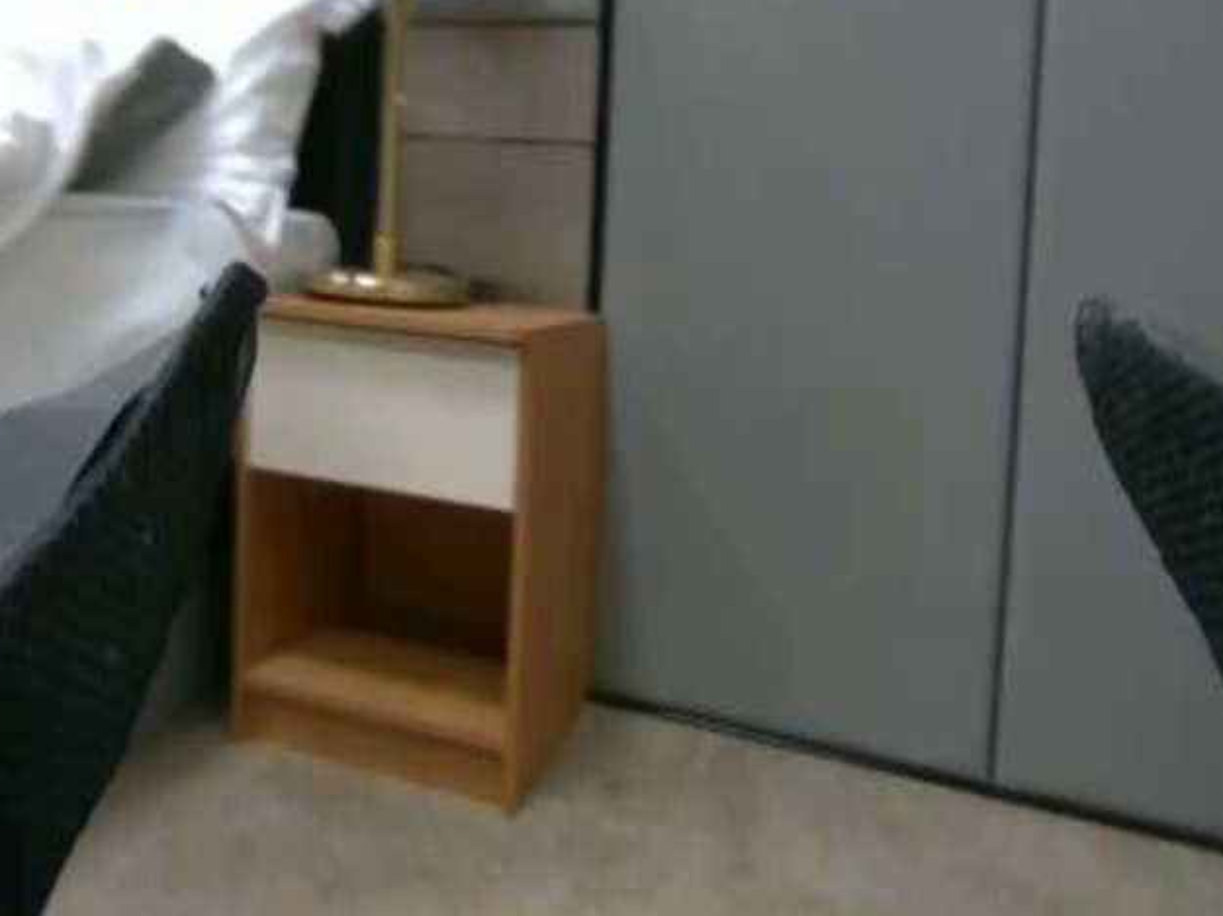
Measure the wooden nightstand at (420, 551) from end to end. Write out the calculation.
Real span ≈ 46.7 cm
Opposite edges: (235, 543), (595, 560)
Span in pixels = √((595 − 235)² + (560 − 543)²) = 360 px
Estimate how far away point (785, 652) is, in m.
1.298
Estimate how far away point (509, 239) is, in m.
1.383
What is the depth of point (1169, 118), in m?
1.098
